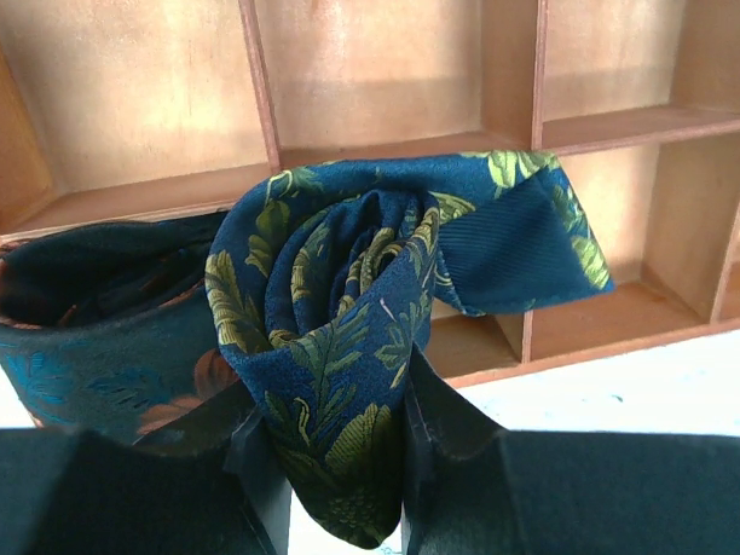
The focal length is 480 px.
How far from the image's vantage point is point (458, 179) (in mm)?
139

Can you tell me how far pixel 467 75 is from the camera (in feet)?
0.597

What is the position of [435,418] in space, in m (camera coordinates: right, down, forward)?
(0.012, 0.025, 0.083)

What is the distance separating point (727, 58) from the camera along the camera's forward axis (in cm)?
17.4

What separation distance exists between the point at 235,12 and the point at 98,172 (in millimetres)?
77

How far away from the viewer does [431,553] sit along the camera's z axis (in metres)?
0.067

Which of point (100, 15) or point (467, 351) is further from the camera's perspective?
point (467, 351)

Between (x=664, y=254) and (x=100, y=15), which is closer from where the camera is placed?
(x=100, y=15)

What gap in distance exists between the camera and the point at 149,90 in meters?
0.170

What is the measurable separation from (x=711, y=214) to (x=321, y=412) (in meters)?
0.188

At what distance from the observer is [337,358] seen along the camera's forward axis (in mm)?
88

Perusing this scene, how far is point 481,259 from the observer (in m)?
0.146

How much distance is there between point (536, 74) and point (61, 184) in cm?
17.2

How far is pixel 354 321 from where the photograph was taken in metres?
0.090

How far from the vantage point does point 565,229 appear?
0.142m

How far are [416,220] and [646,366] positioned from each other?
0.212m

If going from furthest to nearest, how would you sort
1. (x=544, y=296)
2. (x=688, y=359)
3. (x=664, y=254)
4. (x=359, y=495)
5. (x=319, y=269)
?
1. (x=688, y=359)
2. (x=664, y=254)
3. (x=544, y=296)
4. (x=319, y=269)
5. (x=359, y=495)

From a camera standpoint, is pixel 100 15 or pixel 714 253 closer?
pixel 100 15

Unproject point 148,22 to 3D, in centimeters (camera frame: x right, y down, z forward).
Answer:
(-7.5, -8.7, 16.1)

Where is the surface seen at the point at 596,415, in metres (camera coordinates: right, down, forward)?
(0.134, 0.082, 0.277)

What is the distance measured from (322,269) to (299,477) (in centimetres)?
5.0

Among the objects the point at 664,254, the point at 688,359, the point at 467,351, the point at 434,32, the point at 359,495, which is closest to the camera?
the point at 359,495

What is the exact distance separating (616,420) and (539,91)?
21.9cm
